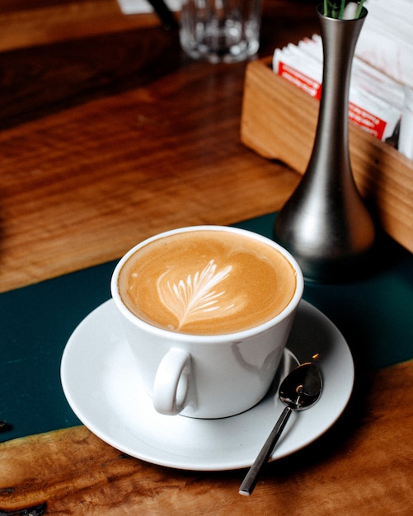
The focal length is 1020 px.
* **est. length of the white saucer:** 6 inches
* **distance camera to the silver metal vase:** 25 inches
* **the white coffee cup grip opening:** 4 inches
